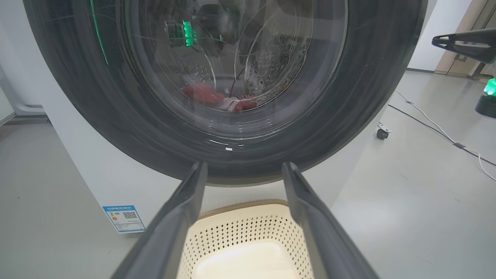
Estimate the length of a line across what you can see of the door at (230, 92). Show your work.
Real size ~ 43.0 cm
Edges: (64, 92), (392, 92)
Apparent size = 392 - 64 = 328 px
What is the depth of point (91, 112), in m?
0.238
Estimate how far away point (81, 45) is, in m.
0.202
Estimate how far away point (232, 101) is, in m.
0.369
